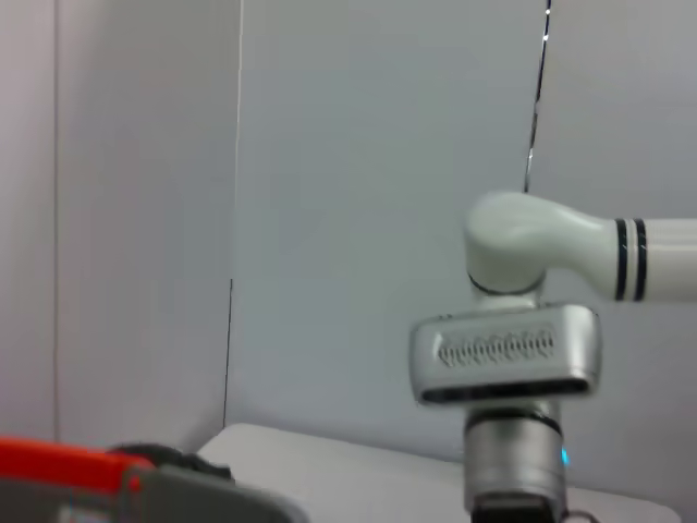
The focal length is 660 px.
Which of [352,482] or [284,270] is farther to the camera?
[284,270]

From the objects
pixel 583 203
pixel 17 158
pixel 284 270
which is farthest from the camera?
pixel 284 270

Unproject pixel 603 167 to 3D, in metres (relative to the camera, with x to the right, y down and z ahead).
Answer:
(0.306, -0.116, 0.781)

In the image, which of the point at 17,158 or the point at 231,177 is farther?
the point at 231,177

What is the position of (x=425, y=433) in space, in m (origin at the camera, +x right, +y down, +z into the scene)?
(0.111, 0.221, 0.880)

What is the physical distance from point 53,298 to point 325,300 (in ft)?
1.288

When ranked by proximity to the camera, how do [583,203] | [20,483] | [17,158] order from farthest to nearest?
1. [583,203]
2. [17,158]
3. [20,483]

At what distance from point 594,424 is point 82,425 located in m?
0.585

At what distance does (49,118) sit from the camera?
0.554 meters

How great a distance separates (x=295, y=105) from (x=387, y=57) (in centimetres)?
13.4

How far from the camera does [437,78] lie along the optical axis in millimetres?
815

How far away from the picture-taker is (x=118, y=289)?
668 millimetres

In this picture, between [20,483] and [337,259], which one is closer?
[20,483]

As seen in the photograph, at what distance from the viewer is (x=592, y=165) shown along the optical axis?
0.784 m

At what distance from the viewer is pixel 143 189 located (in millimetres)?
700

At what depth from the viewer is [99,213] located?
0.631 meters

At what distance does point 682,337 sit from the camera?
77.7 cm

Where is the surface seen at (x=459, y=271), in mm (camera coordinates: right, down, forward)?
(148, 7, 838)

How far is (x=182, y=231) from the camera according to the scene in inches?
31.08

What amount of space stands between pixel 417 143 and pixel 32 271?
477 millimetres

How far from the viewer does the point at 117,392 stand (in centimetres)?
68.0

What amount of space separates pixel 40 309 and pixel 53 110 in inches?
6.59

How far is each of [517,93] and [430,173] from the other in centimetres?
13.8
